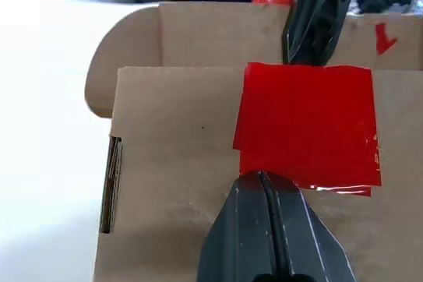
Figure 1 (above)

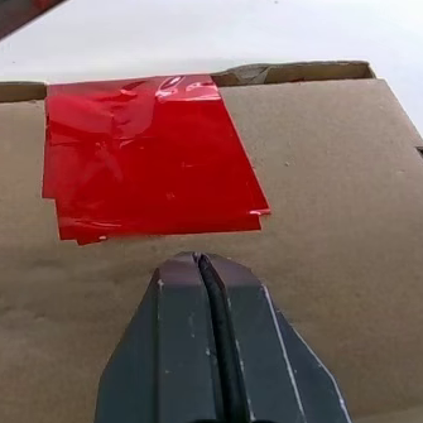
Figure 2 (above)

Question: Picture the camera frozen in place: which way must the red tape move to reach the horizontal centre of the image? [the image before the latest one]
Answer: Left

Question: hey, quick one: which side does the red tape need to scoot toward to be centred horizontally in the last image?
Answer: Right

